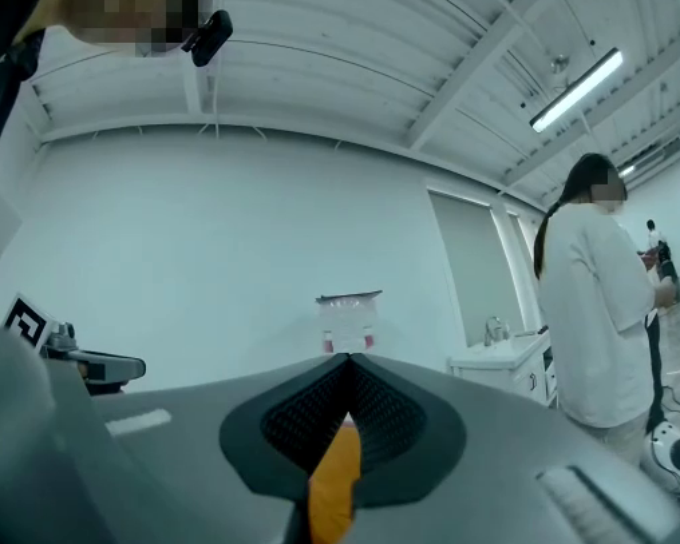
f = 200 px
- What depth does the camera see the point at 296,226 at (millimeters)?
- about 1308 millimeters
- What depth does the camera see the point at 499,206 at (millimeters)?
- about 2390 millimeters
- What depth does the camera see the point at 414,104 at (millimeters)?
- about 1377 millimeters
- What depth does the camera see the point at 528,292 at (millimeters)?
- about 2097 millimeters
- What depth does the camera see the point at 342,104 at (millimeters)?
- about 1386 millimeters
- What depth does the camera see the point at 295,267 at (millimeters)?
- about 1225 millimeters
